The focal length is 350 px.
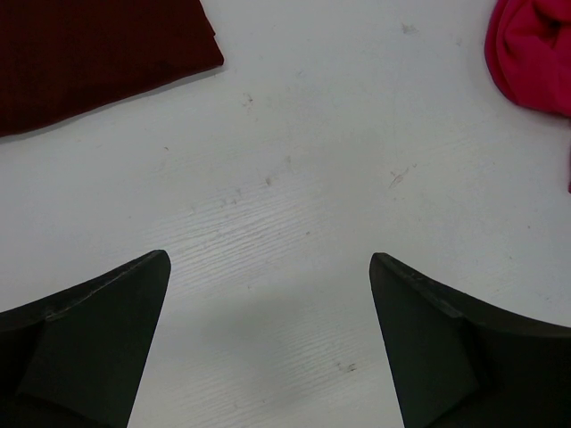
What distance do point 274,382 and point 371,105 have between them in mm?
284

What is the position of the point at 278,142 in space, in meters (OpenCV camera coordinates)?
(-0.003, -0.076, 0.342)

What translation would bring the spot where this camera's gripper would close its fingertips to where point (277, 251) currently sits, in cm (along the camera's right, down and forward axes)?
(0.1, 1.3, 17.8)

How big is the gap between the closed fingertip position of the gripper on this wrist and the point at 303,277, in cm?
18.3

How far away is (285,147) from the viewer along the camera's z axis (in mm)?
342

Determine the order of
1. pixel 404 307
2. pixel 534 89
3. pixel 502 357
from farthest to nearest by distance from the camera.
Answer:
pixel 534 89
pixel 404 307
pixel 502 357

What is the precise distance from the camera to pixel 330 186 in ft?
1.118

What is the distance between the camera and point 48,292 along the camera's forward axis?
0.304 meters

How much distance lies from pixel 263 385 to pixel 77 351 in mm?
257

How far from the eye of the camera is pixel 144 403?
299 mm

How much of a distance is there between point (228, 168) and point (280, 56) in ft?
0.426

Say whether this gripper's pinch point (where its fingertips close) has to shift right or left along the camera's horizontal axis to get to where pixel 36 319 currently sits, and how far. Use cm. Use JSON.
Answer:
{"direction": "left", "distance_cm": 4.8}

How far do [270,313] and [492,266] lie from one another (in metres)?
0.226

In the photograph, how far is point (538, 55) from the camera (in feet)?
1.085

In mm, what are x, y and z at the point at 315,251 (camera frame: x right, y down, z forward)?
(32, 30, 331)

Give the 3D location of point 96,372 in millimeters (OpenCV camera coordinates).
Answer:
(-49, 41, 92)

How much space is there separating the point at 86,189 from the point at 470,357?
0.335 metres

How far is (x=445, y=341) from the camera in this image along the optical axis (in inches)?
3.30

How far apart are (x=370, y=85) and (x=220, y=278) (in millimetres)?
247

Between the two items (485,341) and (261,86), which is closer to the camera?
(485,341)

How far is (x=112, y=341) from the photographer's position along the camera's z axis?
10.1cm

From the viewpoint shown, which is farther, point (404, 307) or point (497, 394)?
point (404, 307)

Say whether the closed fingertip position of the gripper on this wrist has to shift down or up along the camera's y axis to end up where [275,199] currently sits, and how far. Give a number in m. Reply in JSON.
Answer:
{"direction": "up", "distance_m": 0.036}

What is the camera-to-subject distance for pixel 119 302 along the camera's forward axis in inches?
4.15

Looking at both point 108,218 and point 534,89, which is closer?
point 108,218

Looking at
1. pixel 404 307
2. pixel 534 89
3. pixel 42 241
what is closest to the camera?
pixel 404 307

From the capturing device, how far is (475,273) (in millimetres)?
342
